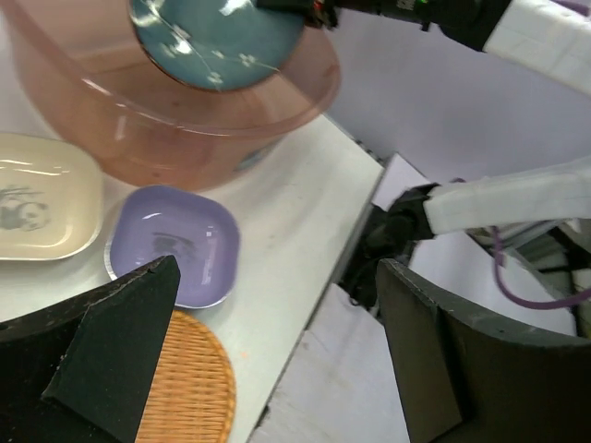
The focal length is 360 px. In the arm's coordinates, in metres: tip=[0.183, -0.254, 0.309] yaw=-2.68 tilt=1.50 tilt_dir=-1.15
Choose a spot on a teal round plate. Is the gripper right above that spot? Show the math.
Teal round plate: pixel (218, 45)
Where the gripper would land: (139, 385)
Gap right in the picture ≈ -0.021 m, ignoring height (the point only appears right of the landing spot because of the viewpoint)
Gap up in the picture ≈ 0.351 m
Picture right, in the arm's axes = (cos(yaw), sin(yaw)) = (cos(-2.68), sin(-2.68)) = (-0.895, -0.445)
Picture up, in the arm's axes = (-sin(yaw), cos(yaw)) = (0.445, -0.895)
Move = gap right × picture right + gap up × picture up = -0.021 × (-0.895, -0.445) + 0.351 × (0.445, -0.895) = (0.175, -0.305) m
New position = tip + move = (0.183, -0.254) + (0.175, -0.305) = (0.358, -0.559) m
Distance to move = √(0.175² + (-0.305)²) = 0.352 m
Lined up (within 0.02 m)? 0.352 ≥ 0.02, so no
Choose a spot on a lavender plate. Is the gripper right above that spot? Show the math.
Lavender plate: pixel (164, 221)
Where the gripper would land: (139, 385)
Gap right in the picture ≈ -0.014 m, ignoring height (the point only appears right of the landing spot because of the viewpoint)
Gap up in the picture ≈ 0.187 m
Picture right, in the arm's axes = (cos(yaw), sin(yaw)) = (cos(-2.68), sin(-2.68)) = (-0.895, -0.445)
Picture up, in the arm's axes = (-sin(yaw), cos(yaw)) = (0.445, -0.895)
Move = gap right × picture right + gap up × picture up = -0.014 × (-0.895, -0.445) + 0.187 × (0.445, -0.895) = (0.096, -0.161) m
New position = tip + move = (0.183, -0.254) + (0.096, -0.161) = (0.279, -0.415) m
Distance to move = √(0.096² + (-0.161)²) = 0.187 m
Lined up (within 0.02 m)? 0.187 ≥ 0.02, so no
